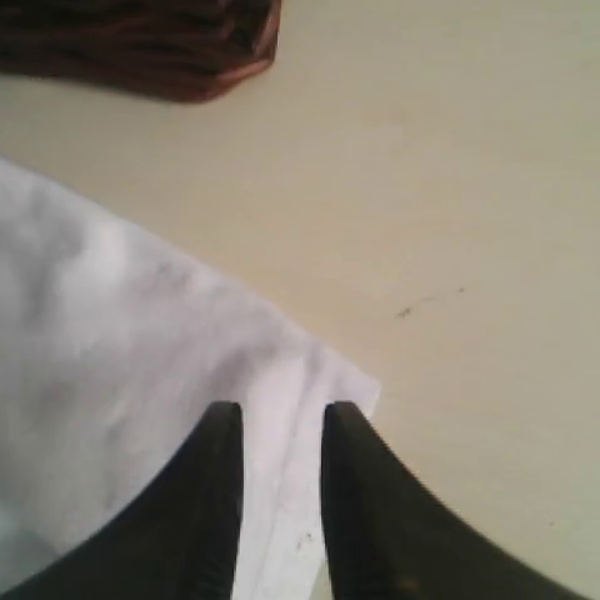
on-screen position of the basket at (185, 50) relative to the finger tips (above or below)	above
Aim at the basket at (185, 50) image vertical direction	up
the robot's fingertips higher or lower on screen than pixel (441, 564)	higher
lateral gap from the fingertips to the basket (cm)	left 2.5
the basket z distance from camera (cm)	17.6
